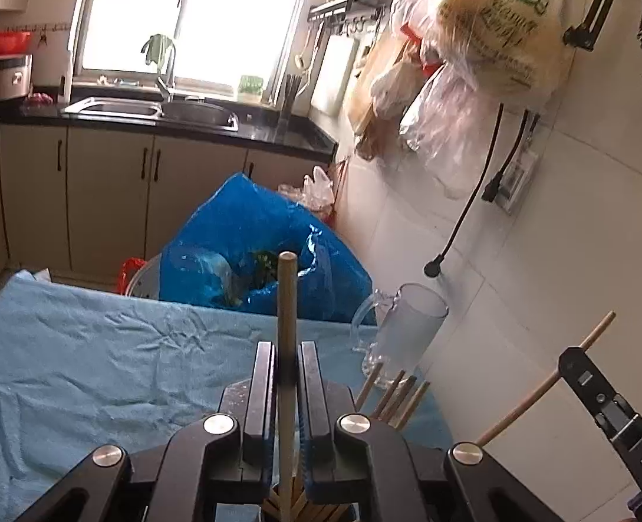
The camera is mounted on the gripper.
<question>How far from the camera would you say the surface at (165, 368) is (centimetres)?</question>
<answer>43.1 centimetres.</answer>
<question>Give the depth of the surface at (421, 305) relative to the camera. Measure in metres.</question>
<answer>0.510 metres.</answer>
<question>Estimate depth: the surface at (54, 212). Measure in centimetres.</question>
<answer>122.7 centimetres.</answer>
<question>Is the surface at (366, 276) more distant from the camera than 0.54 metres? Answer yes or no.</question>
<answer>Yes.</answer>
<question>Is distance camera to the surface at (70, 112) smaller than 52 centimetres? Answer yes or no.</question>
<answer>No.</answer>
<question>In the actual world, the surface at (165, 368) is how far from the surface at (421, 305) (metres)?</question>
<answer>0.367 metres.</answer>
